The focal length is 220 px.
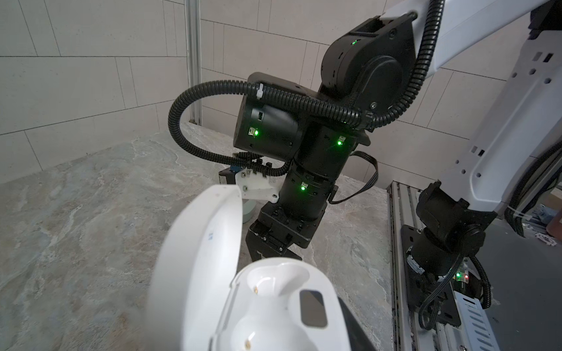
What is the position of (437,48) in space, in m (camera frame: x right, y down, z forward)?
(0.135, -0.102, 0.191)

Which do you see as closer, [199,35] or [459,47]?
[459,47]

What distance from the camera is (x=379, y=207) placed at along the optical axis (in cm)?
55.6

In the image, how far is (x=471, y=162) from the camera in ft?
0.993

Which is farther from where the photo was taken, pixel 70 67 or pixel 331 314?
pixel 70 67

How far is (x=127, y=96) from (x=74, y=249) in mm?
433

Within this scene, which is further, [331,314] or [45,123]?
[45,123]

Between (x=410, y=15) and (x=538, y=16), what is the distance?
0.191m

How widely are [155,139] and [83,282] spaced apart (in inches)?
17.87

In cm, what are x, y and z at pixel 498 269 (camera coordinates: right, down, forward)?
(43.6, 17.7, 43.6)

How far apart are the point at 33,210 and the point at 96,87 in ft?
0.987

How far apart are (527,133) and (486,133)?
0.036 metres

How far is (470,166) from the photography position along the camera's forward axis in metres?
0.303

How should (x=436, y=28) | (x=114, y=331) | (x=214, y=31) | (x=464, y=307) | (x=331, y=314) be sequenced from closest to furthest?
(x=331, y=314), (x=436, y=28), (x=114, y=331), (x=464, y=307), (x=214, y=31)

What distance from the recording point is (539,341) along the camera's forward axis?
0.325m

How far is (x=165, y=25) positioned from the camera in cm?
65.1

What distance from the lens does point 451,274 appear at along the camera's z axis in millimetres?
340

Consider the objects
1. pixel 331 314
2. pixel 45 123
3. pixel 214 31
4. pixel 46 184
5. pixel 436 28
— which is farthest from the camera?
pixel 214 31

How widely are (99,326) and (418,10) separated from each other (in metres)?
0.431

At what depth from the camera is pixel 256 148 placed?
0.686 ft

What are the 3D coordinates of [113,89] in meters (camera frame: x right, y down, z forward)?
(-0.431, -0.208, 0.579)

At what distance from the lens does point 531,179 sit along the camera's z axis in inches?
21.51

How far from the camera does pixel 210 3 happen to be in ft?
2.226
